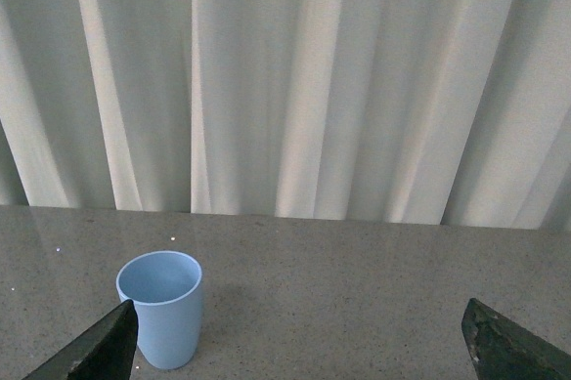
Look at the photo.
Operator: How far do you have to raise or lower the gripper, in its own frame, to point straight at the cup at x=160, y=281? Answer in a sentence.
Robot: The gripper should go 0.186 m down.
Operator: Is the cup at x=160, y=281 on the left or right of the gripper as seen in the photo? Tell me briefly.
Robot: Left, as far as I can tell.
